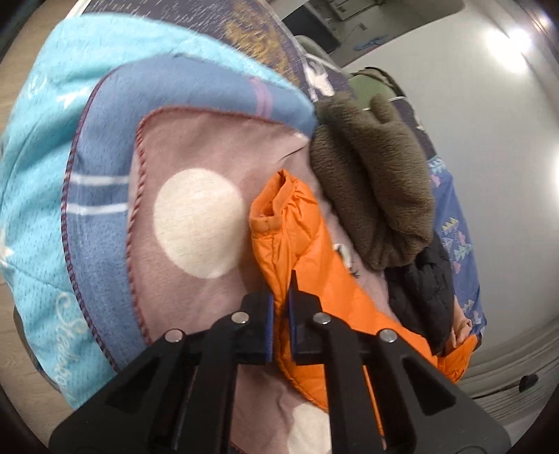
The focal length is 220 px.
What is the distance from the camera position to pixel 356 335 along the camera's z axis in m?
0.07

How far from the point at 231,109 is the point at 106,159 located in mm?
109

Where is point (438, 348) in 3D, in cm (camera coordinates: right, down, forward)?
(33.6, 26.6, 29.5)

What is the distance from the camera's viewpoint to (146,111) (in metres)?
0.10

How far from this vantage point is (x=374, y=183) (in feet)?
0.79

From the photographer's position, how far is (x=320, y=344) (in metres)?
0.07

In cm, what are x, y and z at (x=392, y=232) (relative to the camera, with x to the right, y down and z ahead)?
(16.3, 1.6, 27.9)

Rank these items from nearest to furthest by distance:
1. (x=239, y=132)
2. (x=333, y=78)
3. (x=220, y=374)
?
(x=220, y=374) → (x=239, y=132) → (x=333, y=78)

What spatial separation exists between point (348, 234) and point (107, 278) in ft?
0.93

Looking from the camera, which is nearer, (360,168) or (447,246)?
(360,168)

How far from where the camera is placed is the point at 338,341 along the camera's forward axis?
0.211ft

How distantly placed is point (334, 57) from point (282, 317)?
3207 mm

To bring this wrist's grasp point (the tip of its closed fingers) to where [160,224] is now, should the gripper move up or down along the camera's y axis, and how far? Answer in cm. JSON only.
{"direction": "up", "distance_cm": 3.3}

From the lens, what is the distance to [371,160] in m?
0.22

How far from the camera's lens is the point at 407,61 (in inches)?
43.06

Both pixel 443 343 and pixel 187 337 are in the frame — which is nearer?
pixel 187 337

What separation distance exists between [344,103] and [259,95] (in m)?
0.11

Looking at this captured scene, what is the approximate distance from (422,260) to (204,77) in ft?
1.43

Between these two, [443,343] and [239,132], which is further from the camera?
[443,343]

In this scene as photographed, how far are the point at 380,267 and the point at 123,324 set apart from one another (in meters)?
0.34

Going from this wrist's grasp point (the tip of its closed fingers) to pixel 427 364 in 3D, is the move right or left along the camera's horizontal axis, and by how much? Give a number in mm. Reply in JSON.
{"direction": "right", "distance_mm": 49}

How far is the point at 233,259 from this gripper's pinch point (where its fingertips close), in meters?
0.03

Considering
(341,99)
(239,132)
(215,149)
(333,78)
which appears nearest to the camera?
(215,149)

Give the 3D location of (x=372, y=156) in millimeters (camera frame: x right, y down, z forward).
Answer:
(106, -74, 219)

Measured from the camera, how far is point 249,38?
201 mm

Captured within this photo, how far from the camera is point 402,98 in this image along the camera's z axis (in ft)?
3.52

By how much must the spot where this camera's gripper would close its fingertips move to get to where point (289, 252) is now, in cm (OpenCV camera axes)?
(0.6, -1.8, -1.1)
